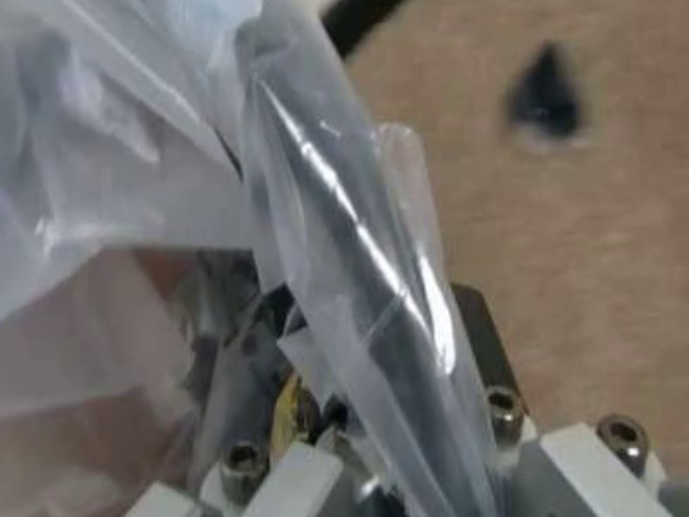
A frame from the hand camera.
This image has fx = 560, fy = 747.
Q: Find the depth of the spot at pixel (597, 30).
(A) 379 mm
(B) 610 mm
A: (A)
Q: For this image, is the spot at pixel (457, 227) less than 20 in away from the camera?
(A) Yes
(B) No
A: (A)
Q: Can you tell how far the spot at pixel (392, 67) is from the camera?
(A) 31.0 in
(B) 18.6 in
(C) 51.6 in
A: (B)
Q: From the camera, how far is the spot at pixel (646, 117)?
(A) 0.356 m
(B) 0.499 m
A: (A)
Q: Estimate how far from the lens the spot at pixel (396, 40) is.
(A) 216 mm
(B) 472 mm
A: (B)
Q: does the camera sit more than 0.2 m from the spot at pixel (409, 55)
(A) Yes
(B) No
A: (A)
